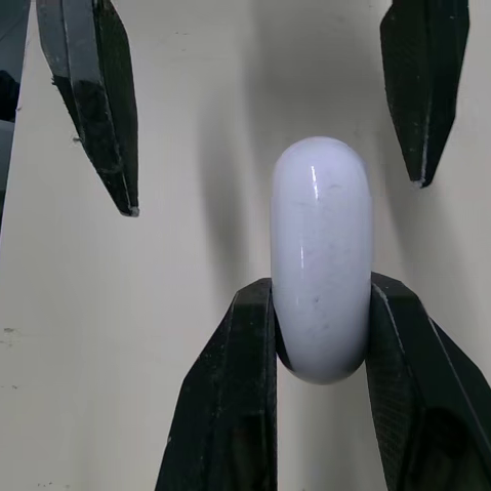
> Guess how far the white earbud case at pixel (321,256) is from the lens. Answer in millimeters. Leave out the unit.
73
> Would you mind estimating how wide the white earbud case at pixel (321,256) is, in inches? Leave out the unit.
0.8
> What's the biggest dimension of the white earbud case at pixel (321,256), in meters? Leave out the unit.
0.049
